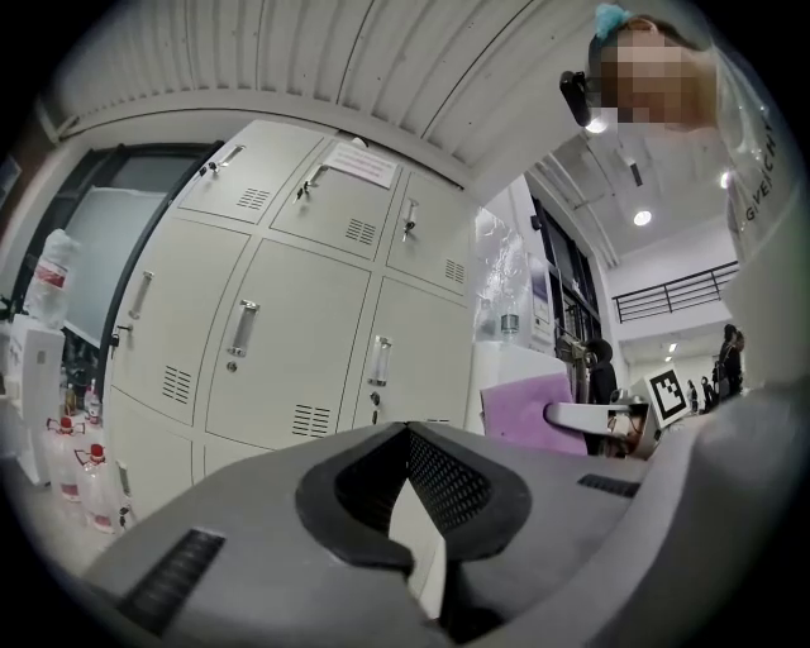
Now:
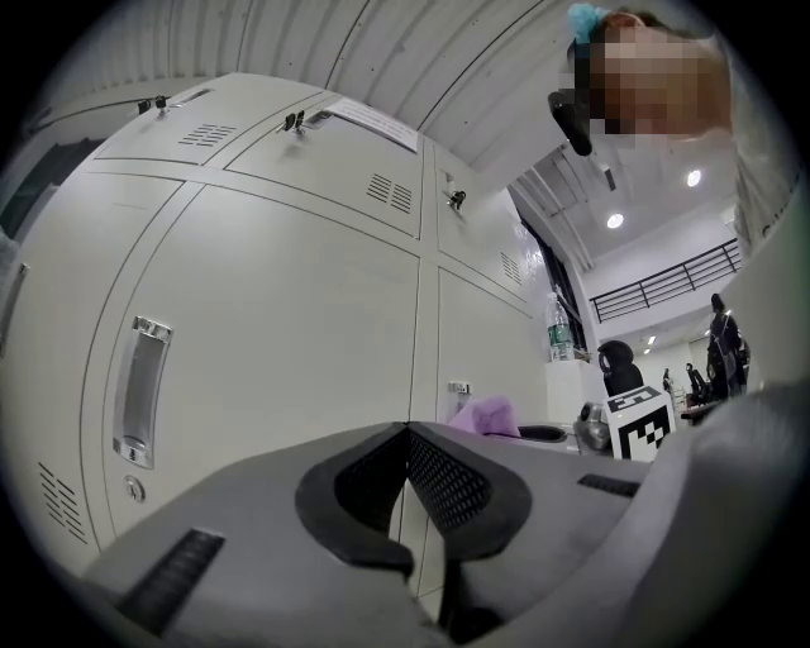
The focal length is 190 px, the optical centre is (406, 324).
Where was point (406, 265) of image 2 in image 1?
[362, 276]
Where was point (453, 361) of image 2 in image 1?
[382, 326]
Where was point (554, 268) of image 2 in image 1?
[576, 263]
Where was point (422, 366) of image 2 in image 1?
[362, 326]
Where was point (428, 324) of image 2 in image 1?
[369, 307]
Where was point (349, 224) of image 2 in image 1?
[334, 257]
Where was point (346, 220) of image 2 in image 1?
[332, 255]
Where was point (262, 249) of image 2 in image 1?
[295, 273]
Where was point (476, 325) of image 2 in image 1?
[403, 309]
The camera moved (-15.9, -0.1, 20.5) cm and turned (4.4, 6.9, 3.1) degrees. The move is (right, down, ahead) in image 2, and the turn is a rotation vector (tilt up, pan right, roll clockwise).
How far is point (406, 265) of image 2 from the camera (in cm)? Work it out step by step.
Same point in image 1: (362, 276)
Lens distortion: small
With the camera's turn undone = (362, 276) rotated by (-4.4, -6.9, -3.1) degrees = (336, 293)
Shift in x = 336 - 406 = -70 px
Pixels from centre = 336 - 406 = -70 px
Depth = (focal length * move right - pixels from centre * move ahead) / shift = (190 * (-15.9) - (-70) * 20.5) / (-70) = (-3021 - (-1435)) / (-70) = -1586 / (-70) = 22.7 cm
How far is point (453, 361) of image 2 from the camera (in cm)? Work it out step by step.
Same point in image 1: (382, 326)
Lens distortion: small
With the camera's turn undone = (382, 326) rotated by (-4.4, -6.9, -3.1) degrees = (359, 343)
Shift in x = 359 - 453 = -94 px
Pixels from centre = 359 - 406 = -47 px
Depth = (focal length * move right - pixels from centre * move ahead) / shift = (190 * (-15.9) - (-47) * 20.5) / (-94) = (-3021 - (-963.5)) / (-94) = -2057.5 / (-94) = 21.9 cm
